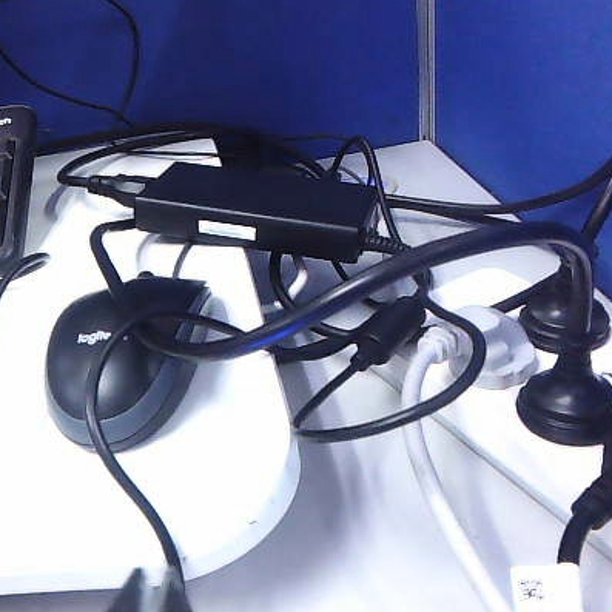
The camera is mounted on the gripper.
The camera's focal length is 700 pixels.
Ignoring sideways offset, the mouse at (121, 373) is ahead of the fingertips along the gripper's axis by 14.1 centimeters.
With the gripper as reference, the mouse at (121, 373) sits to the left.
